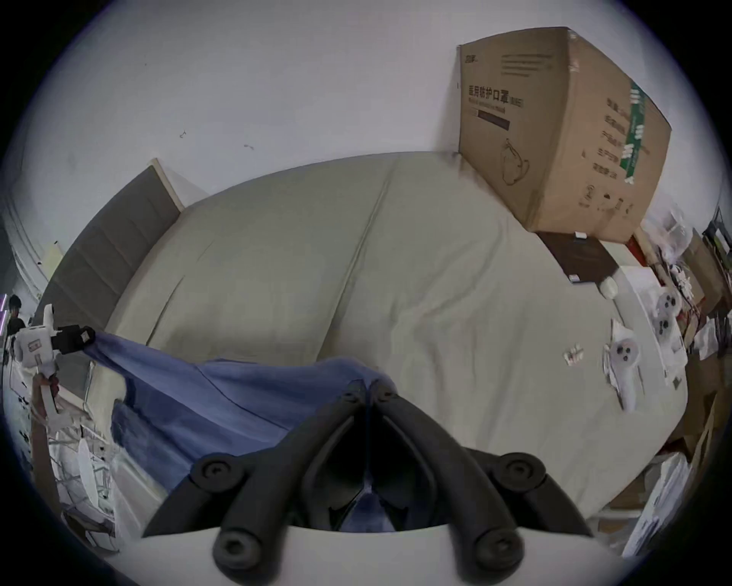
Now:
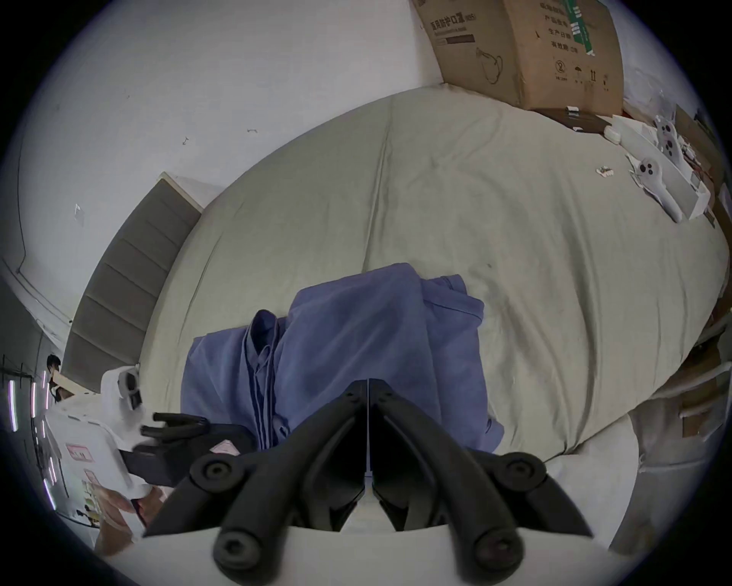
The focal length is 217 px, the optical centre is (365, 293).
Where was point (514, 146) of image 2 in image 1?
[491, 307]
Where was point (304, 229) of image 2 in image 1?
[252, 341]
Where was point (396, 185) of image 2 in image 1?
[347, 332]
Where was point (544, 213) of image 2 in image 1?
[471, 423]
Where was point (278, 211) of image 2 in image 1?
[237, 290]
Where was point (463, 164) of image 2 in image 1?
[423, 326]
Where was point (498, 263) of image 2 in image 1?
hidden
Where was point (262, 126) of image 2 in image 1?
[260, 145]
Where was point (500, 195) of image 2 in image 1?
[439, 390]
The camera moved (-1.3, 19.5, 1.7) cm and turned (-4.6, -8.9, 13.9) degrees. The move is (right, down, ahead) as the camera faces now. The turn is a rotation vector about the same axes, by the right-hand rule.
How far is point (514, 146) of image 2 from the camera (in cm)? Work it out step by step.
Same point in image 1: (491, 307)
Lens distortion: too large to triangulate
Depth by eye ≈ 25.4 cm
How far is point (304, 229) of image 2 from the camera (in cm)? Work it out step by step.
Same point in image 1: (252, 341)
Lens distortion: too large to triangulate
Depth by eye ≈ 33.9 cm
